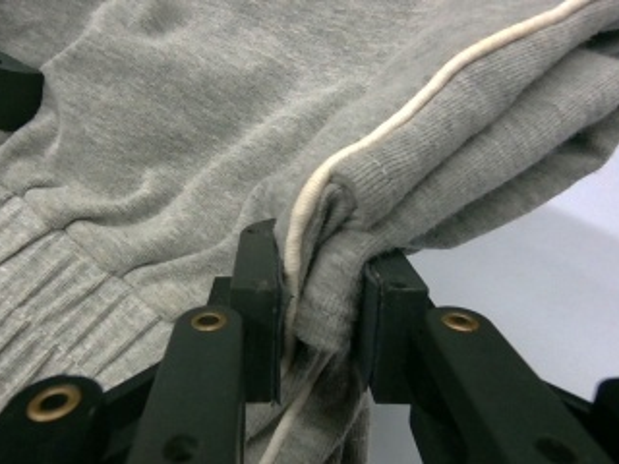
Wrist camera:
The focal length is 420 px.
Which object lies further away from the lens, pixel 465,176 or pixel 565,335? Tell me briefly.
Pixel 565,335.
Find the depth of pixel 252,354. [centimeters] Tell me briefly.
It's about 6.9 cm away.
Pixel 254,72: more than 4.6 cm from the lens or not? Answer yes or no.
Yes
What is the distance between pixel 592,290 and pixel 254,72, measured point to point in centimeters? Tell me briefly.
Looks like 19.6 cm.
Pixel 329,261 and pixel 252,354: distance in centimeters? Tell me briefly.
Just about 2.1 cm.
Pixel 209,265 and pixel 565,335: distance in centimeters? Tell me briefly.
About 17.7 cm, straight-line.
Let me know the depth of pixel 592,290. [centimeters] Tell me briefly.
Maybe 21.4 cm.
